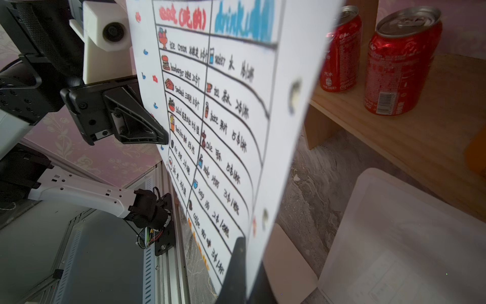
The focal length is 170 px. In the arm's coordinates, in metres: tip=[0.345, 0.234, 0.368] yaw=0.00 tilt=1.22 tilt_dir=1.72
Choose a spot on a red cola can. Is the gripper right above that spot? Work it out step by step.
Red cola can: at (404, 42)
Spot straight below the gripper: (308, 294)
Gap right in the picture: about 0.173 m
Gap up in the picture: about 0.178 m
Picture right, in the arm's axes = (cos(yaw), sin(yaw)) = (cos(0.00), sin(0.00)) = (1.000, 0.000)
Picture up, in the arm's axes = (-sin(yaw), cos(yaw)) = (0.000, 1.000)
Move = gap right * picture right + gap up * picture up = 0.173 * (1.000, 0.000) + 0.178 * (0.000, 1.000) = (0.173, 0.178) m
Goal = tip + move = (0.345, 0.234) + (0.173, 0.178) = (0.518, 0.412) m
Length of the move = sqrt(0.173^2 + 0.178^2) = 0.248 m
Lined up (within 0.02 m)? 0.248 >= 0.02, so no
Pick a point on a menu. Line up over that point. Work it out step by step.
Menu: at (228, 58)
Spot straight below the gripper: (308, 294)
Gap right in the picture: about 0.017 m (measured parallel to the ground, though from here the point appears left of the landing spot)
Gap up in the picture: about 0.060 m
Picture right, in the arm's axes = (cos(yaw), sin(yaw)) = (cos(0.00), sin(0.00)) = (1.000, 0.000)
Picture up, in the arm's axes = (-sin(yaw), cos(yaw)) = (0.000, 1.000)
Move = gap right * picture right + gap up * picture up = 0.017 * (1.000, 0.000) + 0.060 * (0.000, 1.000) = (0.017, 0.060) m
Goal = tip + move = (0.345, 0.234) + (0.017, 0.060) = (0.362, 0.294) m
Length of the move = sqrt(0.017^2 + 0.060^2) = 0.062 m
Lined up before moving (within 0.02 m)? 0.062 >= 0.02, so no
